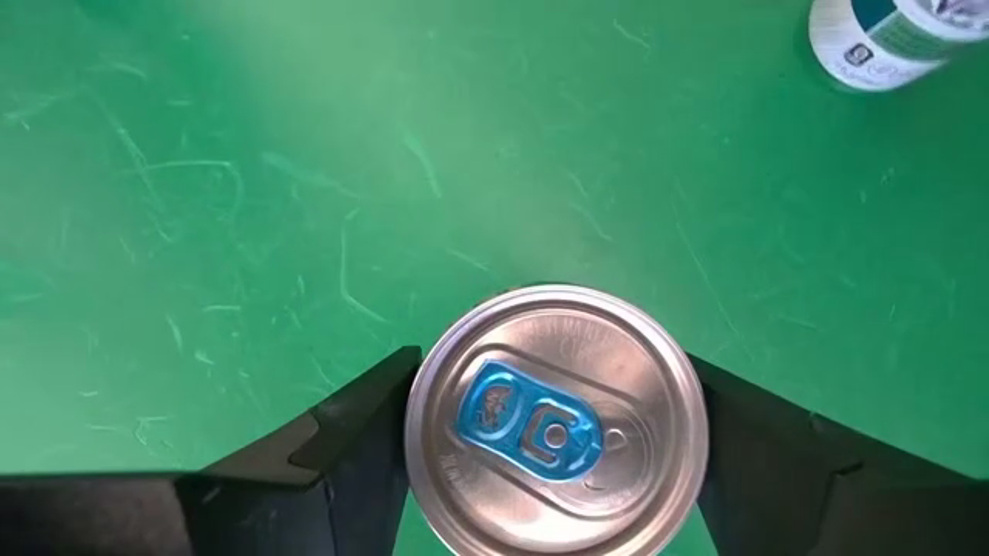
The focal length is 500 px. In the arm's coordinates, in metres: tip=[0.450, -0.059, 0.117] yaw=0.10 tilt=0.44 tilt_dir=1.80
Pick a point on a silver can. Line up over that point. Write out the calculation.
Silver can: at (558, 417)
Going straight down, the gripper lands at: (545, 370)
Gap right in the picture: about 0.001 m
Gap up in the picture: about -0.006 m
Picture right, in the arm's axes = (cos(yaw), sin(yaw)) = (cos(0.10), sin(0.10)) = (0.995, 0.100)
Picture up, in the arm's axes = (-sin(yaw), cos(yaw)) = (-0.100, 0.995)
Move = gap right * picture right + gap up * picture up = 0.001 * (0.995, 0.100) + (-0.006) * (-0.100, 0.995) = (0.002, -0.006) m
Goal = tip + move = (0.450, -0.059) + (0.002, -0.006) = (0.452, -0.065) m
Distance to move = sqrt(0.002^2 + (-0.006)^2) = 0.006 m
Lined up to begin with (within 0.02 m)? 0.006 < 0.02, so yes
